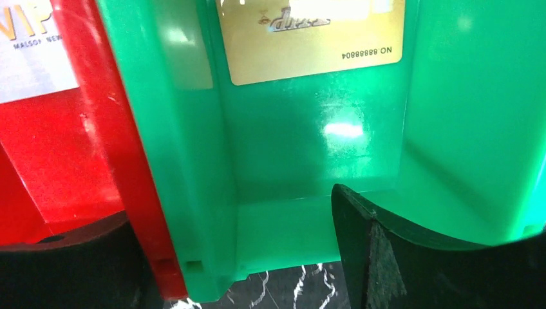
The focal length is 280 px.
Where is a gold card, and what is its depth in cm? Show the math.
Position in the image: (312, 42)
Opposite edges: (224, 42), (402, 42)
Span in the image = 402 - 224 = 178 px
True span ≈ 8.8 cm
Depth = focal length × true span / span in the image = 280 × 8.8 / 178 = 13.8 cm
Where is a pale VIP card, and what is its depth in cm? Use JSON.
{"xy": [31, 55], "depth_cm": 12.8}
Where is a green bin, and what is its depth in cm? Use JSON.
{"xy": [174, 129], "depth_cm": 7.6}
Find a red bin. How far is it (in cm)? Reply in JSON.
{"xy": [58, 167], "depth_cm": 15.6}
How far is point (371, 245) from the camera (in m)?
0.091
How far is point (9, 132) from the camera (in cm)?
14.6
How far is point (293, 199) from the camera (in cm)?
17.4
